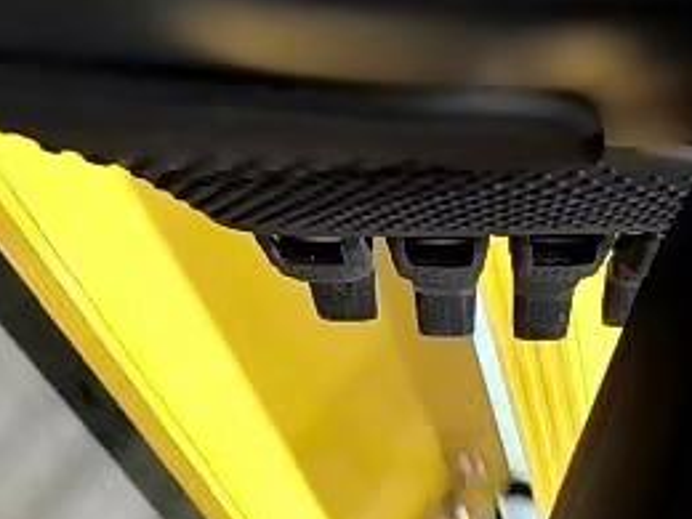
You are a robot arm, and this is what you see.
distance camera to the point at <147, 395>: 28.2 inches.
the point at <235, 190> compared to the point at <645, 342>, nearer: The point at <645, 342>.
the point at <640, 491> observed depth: 2.7 inches.
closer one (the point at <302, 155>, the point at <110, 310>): The point at <302, 155>.
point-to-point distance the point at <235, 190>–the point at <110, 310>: 23.9 inches.
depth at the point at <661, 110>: 2.4 inches.
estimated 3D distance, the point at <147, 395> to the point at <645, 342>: 26.8 inches.
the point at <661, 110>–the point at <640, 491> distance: 1.3 inches.
